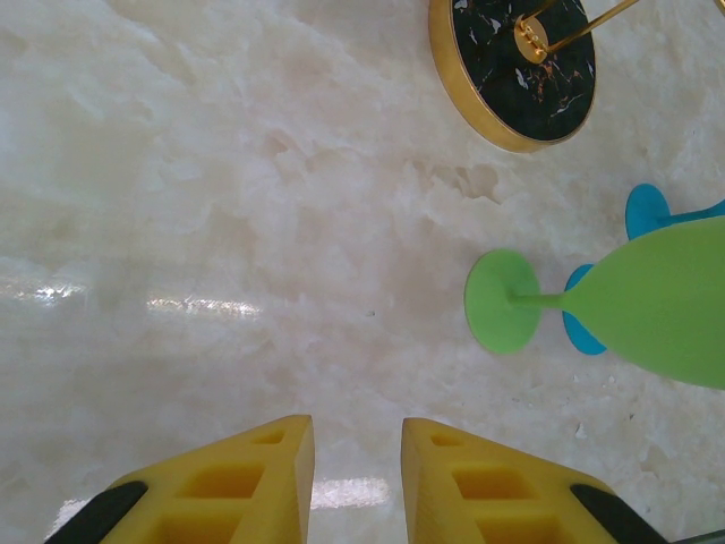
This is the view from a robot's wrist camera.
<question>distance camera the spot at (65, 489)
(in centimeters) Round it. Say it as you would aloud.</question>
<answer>Nineteen centimetres</answer>
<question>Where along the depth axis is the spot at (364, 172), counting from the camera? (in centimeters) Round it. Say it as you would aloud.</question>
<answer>Twenty-seven centimetres</answer>
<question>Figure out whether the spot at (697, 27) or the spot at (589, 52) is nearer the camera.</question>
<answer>The spot at (589, 52)</answer>
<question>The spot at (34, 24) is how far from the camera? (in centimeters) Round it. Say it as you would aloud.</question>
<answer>Nineteen centimetres</answer>
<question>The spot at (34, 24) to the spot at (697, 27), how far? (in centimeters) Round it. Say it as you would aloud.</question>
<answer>Sixty-one centimetres</answer>
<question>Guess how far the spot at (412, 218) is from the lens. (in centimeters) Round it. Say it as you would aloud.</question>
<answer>Twenty-nine centimetres</answer>
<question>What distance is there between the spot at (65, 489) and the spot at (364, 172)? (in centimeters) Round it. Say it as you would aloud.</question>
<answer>Twenty-two centimetres</answer>
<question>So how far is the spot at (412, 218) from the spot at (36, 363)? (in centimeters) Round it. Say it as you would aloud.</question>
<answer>Twenty-one centimetres</answer>
